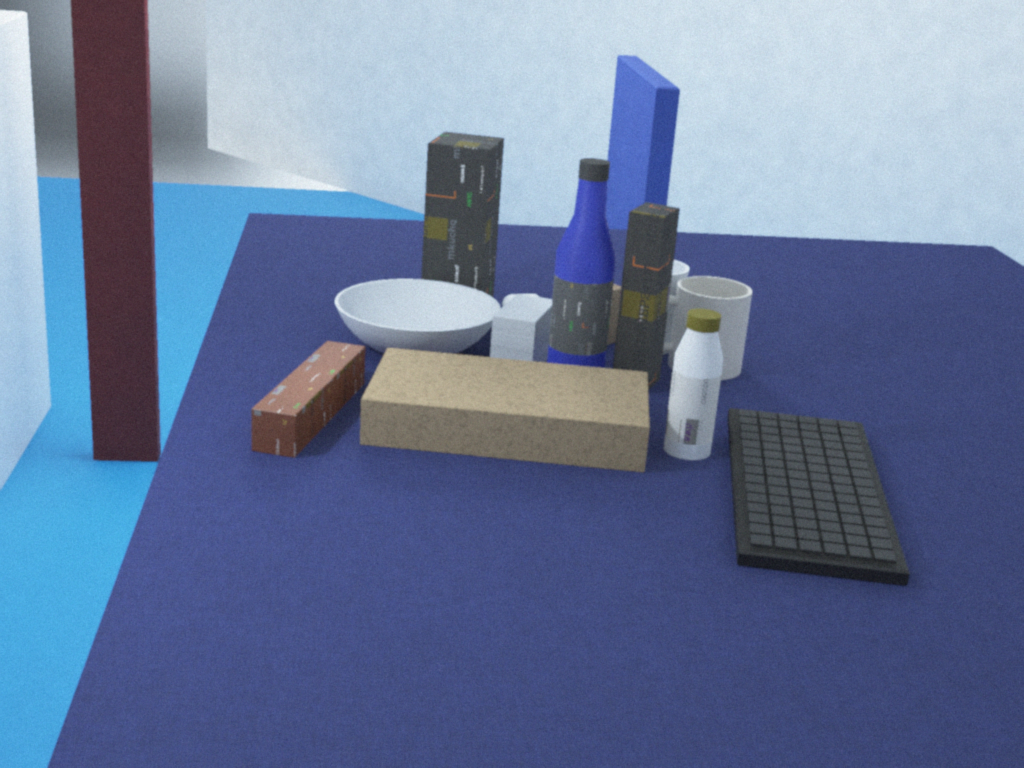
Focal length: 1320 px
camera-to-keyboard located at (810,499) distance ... 1.11 meters
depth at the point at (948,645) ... 0.94 meters
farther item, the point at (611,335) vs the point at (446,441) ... the point at (611,335)
